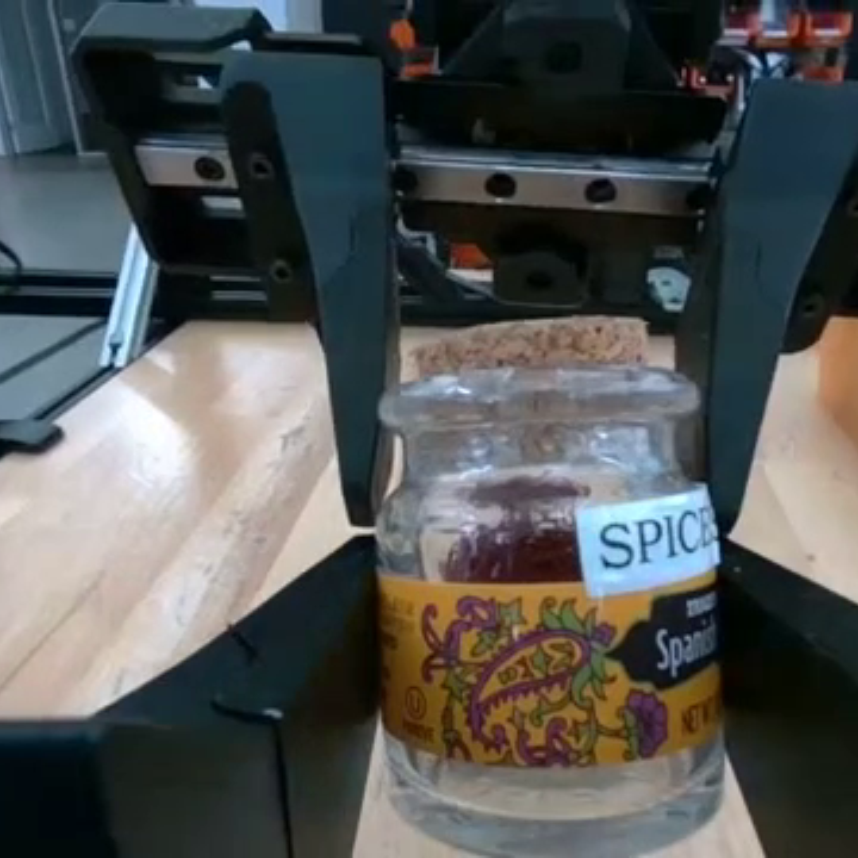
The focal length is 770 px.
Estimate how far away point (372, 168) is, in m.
0.133
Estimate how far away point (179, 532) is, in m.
0.362
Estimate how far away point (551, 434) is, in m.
0.085
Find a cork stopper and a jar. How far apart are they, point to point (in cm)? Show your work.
Cork stopper: pixel (577, 342), depth ≈ 8.9 cm
Jar: pixel (544, 520), depth ≈ 8.1 cm
Gap across the image ≈ 2.0 cm
Depth gap = 8.9 - 8.1 = 0.8 cm
Distance = √(gap across the image² + depth gap²) = √(2.0² + 0.8²) = 2.2 cm
